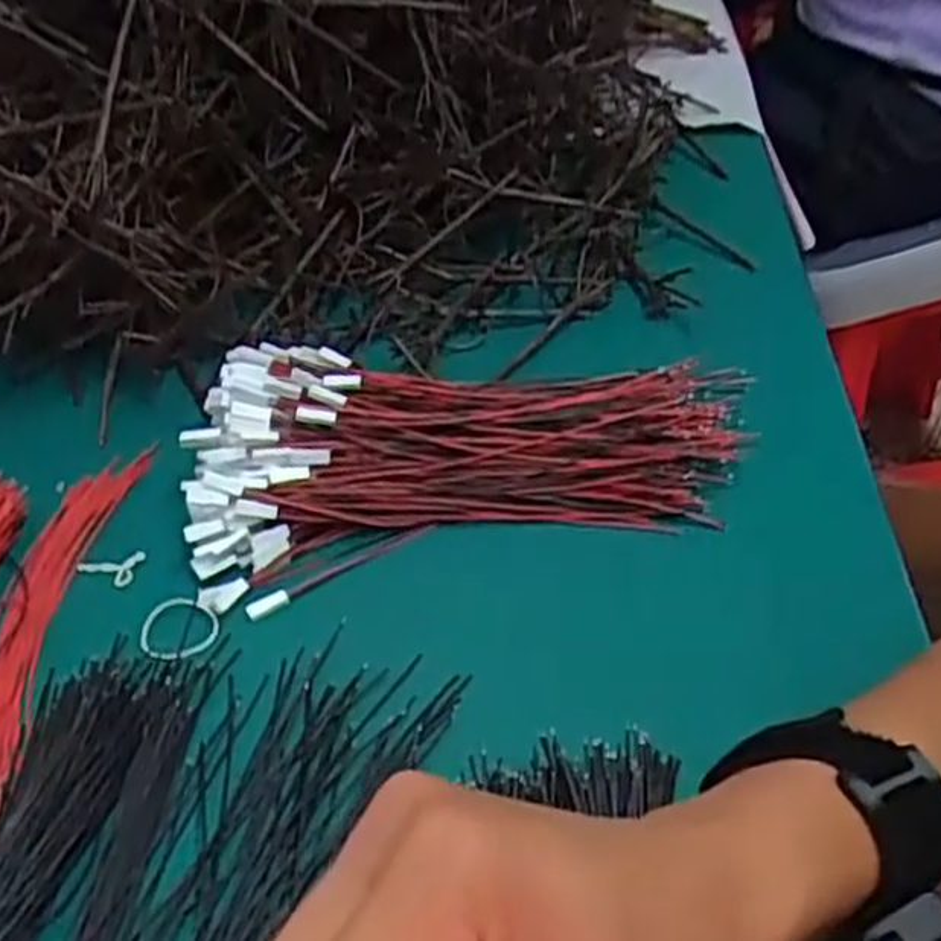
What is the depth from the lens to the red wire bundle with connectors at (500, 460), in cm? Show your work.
Edges: (179, 435), (735, 460)
Actual size across the line of sight ~ 27.8 cm
Size in pixels = sqrt((735 - 179)**2 + (460 - 435)**2) = 557 px
Focal length ~ 1060 px
Depth = focal length * actual size / size in pixels = 1060 * 27.8 / 557 = 52.9 cm
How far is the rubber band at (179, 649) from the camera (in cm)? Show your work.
Edges: (139, 630), (220, 630)
Actual size across the line of sight ~ 3.7 cm
Size in pixels = 220 - 139 = 81 px
Depth = focal length * actual size / size in pixels = 1060 * 3.7 / 81 = 48.4 cm
